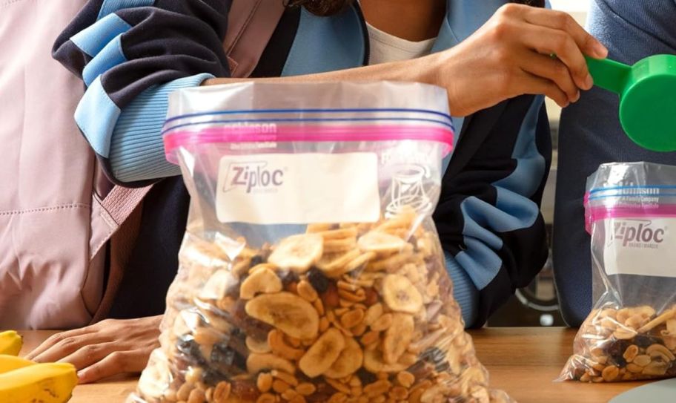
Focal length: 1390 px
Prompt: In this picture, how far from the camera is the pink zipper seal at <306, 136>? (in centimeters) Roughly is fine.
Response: Somewhere near 122 centimeters.

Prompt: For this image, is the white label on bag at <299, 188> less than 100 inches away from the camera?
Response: yes

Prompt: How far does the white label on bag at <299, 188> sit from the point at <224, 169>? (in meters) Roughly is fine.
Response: Close to 0.07 meters.

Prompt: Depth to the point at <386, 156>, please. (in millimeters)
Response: Looks like 1230 millimeters.

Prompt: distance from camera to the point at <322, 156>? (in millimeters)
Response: I'd say 1216 millimeters.

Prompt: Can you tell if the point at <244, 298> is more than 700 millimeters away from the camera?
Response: yes

